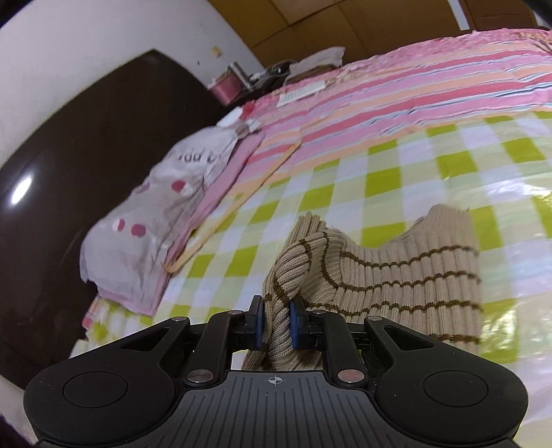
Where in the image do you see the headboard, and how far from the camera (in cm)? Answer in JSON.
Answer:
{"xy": [69, 172], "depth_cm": 66.9}

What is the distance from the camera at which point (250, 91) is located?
1.24 metres

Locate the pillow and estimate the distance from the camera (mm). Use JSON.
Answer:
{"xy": [155, 213], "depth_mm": 559}

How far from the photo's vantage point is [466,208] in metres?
0.23

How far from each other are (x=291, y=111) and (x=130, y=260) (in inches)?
27.29

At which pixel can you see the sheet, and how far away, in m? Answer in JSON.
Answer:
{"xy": [414, 165], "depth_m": 0.327}

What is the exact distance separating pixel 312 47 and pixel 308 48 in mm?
37

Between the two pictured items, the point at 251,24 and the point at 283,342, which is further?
the point at 251,24

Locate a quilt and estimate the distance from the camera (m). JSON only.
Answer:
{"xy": [396, 83], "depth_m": 0.539}

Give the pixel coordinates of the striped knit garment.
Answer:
(396, 275)

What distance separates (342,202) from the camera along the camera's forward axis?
370 mm

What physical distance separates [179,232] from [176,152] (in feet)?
1.09

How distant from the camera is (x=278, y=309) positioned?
0.444 feet

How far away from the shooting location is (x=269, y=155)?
682 mm

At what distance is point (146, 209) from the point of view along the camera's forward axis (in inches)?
22.18

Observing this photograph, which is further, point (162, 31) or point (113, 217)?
point (162, 31)

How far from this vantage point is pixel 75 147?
2.273 feet

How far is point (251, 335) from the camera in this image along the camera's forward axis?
3.63 inches

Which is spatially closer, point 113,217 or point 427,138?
point 427,138

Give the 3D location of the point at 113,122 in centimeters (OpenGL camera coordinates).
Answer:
(-66.4, 46.9, -81.7)

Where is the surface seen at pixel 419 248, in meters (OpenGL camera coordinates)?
(0.116, -0.009, -0.186)

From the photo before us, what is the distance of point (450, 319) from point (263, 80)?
150.5 centimetres
